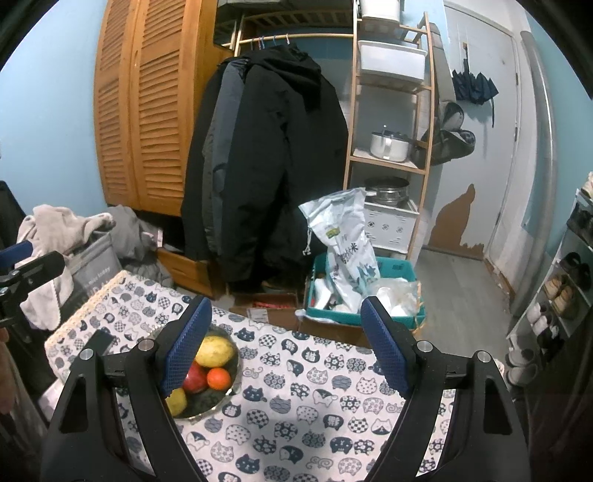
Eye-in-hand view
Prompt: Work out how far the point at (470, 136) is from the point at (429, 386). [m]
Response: Around 0.901 m

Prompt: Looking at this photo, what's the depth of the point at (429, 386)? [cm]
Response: Around 5.1 cm

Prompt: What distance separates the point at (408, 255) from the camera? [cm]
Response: Around 77.6 cm

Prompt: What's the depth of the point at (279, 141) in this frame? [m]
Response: Around 0.598 m

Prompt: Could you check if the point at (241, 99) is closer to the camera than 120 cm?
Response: Yes

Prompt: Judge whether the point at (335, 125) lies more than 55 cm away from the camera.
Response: Yes

